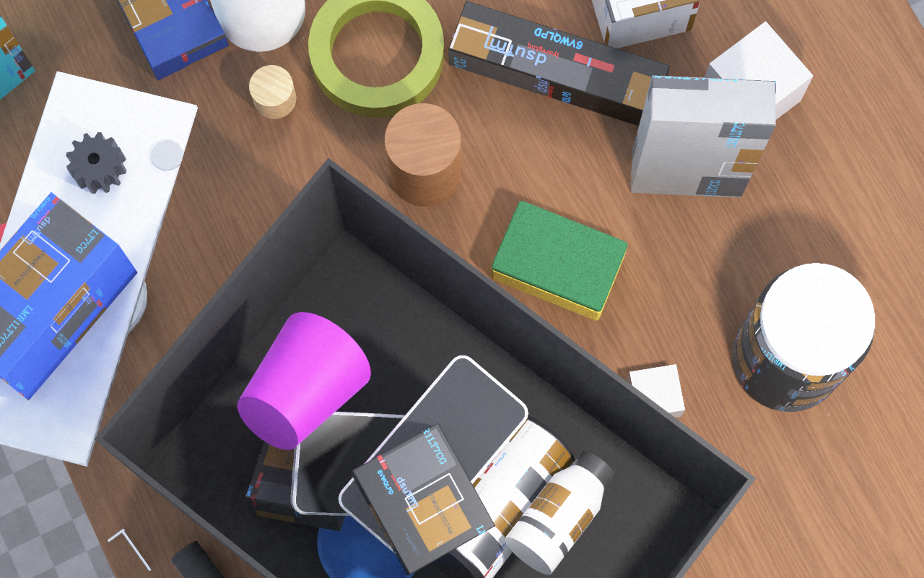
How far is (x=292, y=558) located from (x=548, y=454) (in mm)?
223

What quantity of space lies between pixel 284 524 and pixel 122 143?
318 mm

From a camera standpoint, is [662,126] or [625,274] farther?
[625,274]

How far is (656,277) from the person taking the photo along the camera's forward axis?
4.915ft

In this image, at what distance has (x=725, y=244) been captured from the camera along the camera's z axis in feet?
4.94

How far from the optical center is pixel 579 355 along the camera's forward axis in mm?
1318

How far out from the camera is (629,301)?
1493mm

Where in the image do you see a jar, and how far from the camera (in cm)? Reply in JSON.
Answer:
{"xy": [803, 337], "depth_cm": 133.8}

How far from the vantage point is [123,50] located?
1548 millimetres

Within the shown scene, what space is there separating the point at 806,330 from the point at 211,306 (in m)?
0.43

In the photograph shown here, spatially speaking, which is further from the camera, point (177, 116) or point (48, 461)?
point (48, 461)

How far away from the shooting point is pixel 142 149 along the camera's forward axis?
141.1 centimetres

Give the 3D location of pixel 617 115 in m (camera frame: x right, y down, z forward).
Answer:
(0.127, -0.142, 1.521)

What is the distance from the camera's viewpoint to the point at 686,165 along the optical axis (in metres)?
1.44

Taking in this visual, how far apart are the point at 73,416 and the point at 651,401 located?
0.42 m

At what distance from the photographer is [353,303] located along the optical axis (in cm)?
149.1

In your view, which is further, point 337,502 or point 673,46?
point 673,46

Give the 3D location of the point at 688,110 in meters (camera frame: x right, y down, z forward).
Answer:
(0.163, -0.129, 1.344)
